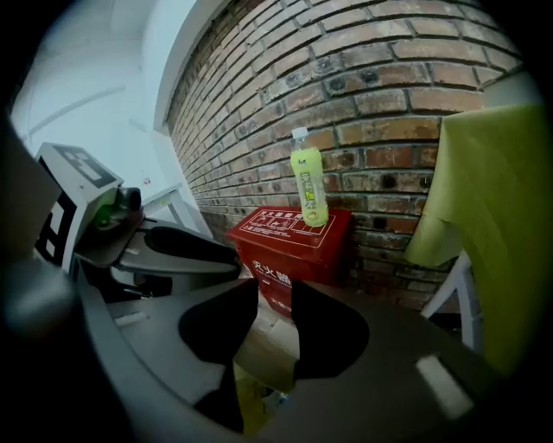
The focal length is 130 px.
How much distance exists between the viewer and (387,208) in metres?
0.273

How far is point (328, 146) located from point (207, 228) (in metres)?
1.469

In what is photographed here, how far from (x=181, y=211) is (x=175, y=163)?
2.839 ft

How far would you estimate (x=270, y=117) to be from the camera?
1.136 ft

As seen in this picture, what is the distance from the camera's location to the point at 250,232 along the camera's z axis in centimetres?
39.5

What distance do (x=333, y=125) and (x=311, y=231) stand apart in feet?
0.867

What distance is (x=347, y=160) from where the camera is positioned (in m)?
0.285

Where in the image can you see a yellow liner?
(251,399)

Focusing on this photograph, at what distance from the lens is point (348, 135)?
25.4cm

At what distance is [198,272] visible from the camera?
0.281ft

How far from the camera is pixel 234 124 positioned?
1.442 ft

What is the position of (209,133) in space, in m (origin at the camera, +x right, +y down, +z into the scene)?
(-0.347, -0.426, 0.563)

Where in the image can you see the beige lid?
[263,345]

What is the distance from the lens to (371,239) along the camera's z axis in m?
0.336

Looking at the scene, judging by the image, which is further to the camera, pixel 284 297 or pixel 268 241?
pixel 284 297

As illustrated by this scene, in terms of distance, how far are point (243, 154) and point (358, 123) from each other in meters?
0.418

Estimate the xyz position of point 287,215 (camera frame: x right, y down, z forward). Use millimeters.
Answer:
(33, -2, 406)

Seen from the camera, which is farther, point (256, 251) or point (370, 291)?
point (370, 291)

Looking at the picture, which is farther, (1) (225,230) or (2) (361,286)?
(1) (225,230)
